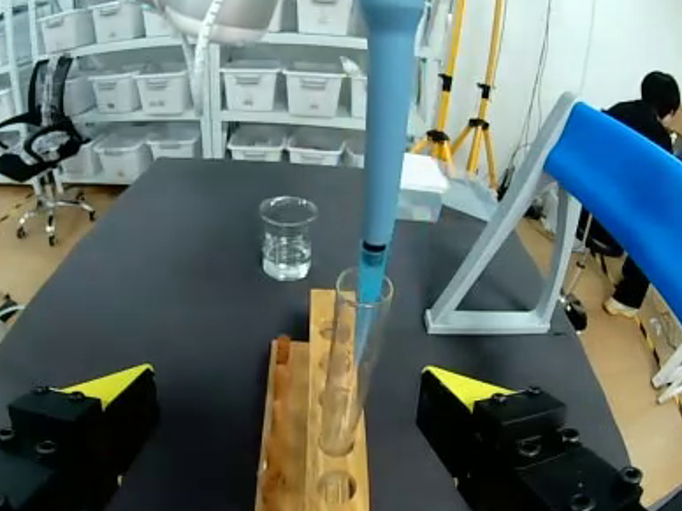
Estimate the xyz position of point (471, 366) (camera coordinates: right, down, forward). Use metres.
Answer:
(0.139, 0.115, 0.360)

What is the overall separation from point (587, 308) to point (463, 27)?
5.742 ft

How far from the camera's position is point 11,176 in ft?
4.195

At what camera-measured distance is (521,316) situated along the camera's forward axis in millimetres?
407

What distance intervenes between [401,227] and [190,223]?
31.9 centimetres

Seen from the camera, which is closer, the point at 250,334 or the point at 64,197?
the point at 250,334

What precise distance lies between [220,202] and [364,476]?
19.16 inches

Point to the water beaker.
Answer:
(287,236)

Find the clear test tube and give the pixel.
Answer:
(345,360)

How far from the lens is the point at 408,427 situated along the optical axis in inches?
11.75

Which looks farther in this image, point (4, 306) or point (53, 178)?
point (53, 178)

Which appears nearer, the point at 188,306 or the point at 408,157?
the point at 188,306

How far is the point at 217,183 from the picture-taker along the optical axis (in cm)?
62.4

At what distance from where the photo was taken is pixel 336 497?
17.1cm

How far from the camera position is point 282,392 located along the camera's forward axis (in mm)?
296

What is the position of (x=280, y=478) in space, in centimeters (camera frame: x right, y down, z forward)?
(-3.9, 16.5, 23.6)

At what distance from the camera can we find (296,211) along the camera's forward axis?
42.6cm

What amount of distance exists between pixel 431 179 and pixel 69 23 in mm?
2077

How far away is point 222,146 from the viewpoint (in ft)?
6.222
